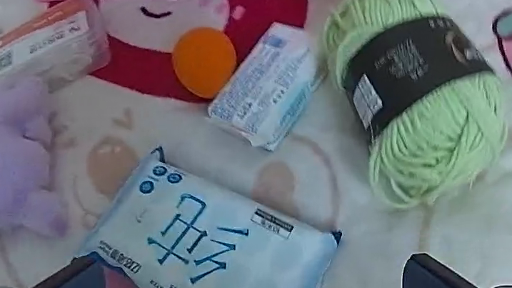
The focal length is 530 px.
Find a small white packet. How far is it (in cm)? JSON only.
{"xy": [264, 88], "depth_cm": 30.9}
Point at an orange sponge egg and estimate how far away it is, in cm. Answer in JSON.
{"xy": [202, 61], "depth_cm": 32.1}
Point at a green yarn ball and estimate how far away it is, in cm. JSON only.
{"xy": [423, 86], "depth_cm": 23.7}
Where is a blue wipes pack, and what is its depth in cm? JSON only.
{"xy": [208, 258], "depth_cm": 26.4}
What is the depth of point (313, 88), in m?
0.32
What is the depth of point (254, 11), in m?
0.37
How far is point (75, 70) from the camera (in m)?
0.35
